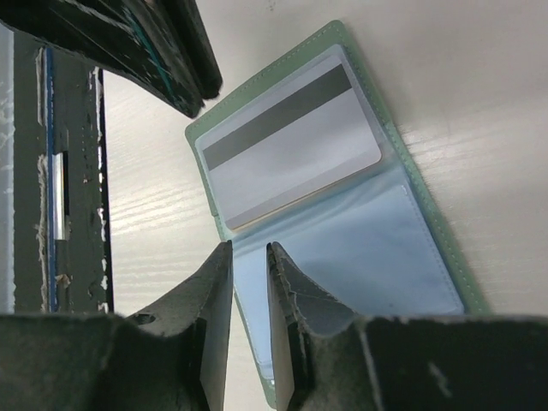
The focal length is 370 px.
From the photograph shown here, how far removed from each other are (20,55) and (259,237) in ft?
0.99

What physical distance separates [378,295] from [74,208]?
22.6 cm

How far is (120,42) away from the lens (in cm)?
12.5

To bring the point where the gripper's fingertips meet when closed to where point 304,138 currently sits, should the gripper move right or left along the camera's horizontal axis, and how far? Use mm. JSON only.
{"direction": "right", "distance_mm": 25}

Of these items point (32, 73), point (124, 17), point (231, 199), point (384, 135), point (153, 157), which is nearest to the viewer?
point (124, 17)

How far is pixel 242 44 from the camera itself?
21.0 centimetres

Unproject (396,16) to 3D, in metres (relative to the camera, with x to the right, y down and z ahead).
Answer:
(0.055, -0.085, 0.170)

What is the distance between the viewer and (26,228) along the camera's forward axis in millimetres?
293

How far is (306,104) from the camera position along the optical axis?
18.7 centimetres

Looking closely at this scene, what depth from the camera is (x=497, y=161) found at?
14.7 cm

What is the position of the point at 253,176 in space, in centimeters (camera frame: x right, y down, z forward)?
(-1.1, -1.5, 19.8)

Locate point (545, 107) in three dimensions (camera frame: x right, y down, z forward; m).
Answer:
(0.100, -0.036, 0.141)

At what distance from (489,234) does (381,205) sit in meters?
0.04

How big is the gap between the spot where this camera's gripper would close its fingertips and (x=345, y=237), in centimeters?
4.9

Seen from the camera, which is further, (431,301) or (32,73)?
(32,73)

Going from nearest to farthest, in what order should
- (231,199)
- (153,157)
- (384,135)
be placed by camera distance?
(384,135)
(231,199)
(153,157)

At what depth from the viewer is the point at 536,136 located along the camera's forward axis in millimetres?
142

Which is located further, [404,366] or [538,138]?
[538,138]

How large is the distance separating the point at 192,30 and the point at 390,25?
9.6cm

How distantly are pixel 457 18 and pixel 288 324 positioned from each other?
15.2 cm

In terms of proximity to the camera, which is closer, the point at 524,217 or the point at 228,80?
the point at 524,217

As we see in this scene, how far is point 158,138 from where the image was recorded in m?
0.23

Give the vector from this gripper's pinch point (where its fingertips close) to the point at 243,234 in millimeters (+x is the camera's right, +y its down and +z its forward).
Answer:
(-6, -2, 48)

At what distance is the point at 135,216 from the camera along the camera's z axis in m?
0.24

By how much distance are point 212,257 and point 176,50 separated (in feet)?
0.23

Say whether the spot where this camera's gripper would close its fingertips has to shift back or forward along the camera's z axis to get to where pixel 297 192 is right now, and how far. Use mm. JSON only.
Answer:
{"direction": "forward", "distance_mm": 36}

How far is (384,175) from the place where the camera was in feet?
0.54
